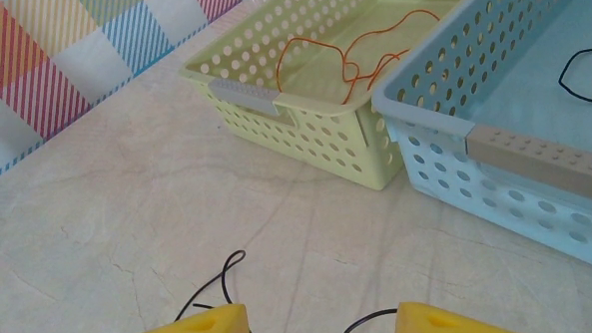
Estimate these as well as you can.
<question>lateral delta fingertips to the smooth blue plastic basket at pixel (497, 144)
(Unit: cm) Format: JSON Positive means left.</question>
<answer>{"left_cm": -7.5}</answer>
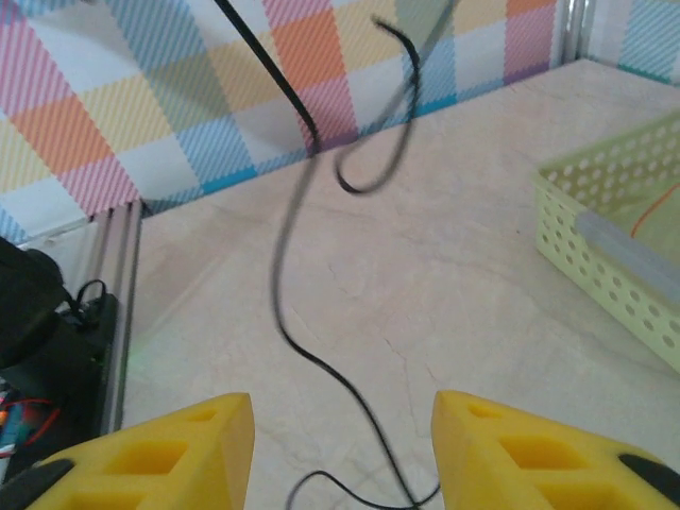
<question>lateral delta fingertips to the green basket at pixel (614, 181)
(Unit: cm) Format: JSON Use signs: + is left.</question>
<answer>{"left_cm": -24.1}</answer>
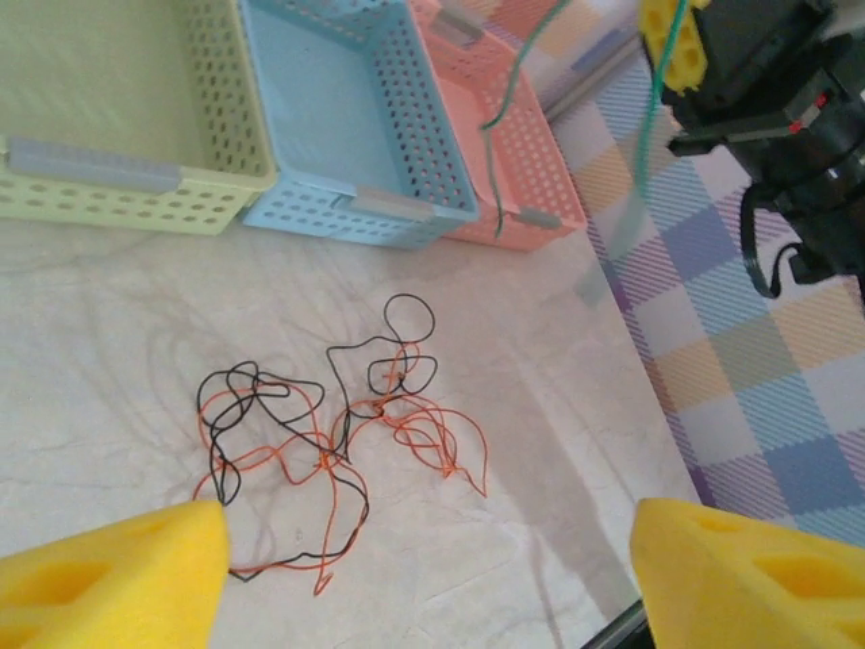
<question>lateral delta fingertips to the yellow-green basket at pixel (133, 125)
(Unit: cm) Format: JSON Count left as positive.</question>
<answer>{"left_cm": 21.5}</answer>
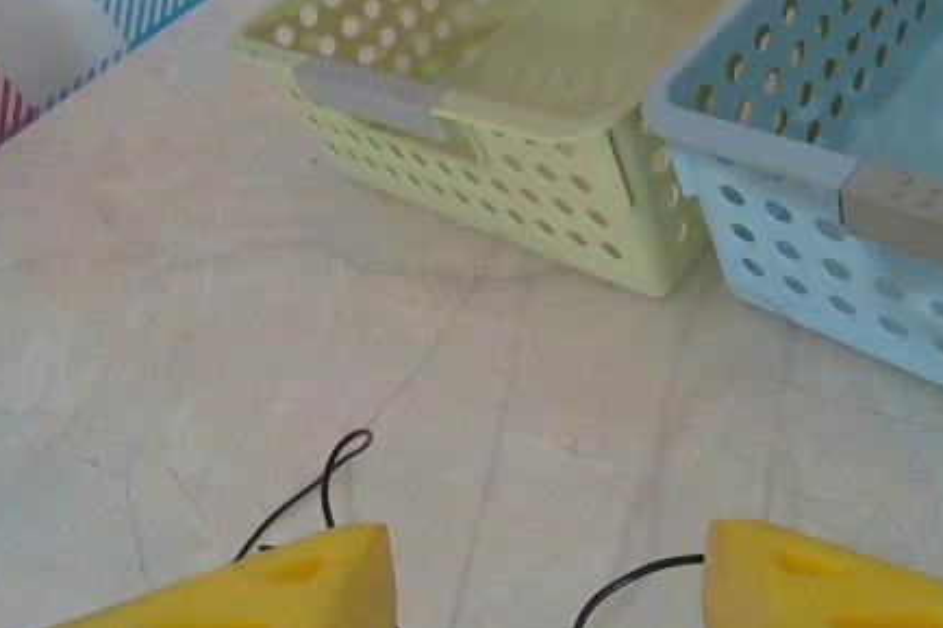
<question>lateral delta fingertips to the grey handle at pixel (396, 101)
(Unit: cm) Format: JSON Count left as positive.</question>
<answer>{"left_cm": 4.5}</answer>
